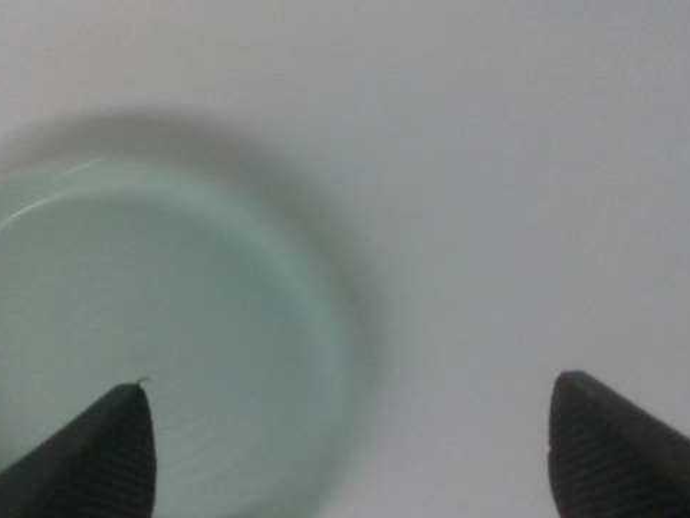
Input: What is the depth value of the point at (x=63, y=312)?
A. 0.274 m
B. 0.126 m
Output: A. 0.274 m
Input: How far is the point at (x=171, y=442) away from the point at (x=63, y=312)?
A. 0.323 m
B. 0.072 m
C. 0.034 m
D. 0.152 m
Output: B. 0.072 m
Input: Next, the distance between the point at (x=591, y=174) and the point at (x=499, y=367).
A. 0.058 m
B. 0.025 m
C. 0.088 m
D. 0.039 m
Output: C. 0.088 m
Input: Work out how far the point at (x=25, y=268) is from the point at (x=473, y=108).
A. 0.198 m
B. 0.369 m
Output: A. 0.198 m
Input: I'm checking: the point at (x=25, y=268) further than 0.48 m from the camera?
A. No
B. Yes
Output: A. No
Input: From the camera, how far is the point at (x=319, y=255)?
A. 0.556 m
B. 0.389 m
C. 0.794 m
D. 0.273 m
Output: D. 0.273 m
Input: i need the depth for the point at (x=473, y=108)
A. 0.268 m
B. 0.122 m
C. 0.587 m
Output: A. 0.268 m
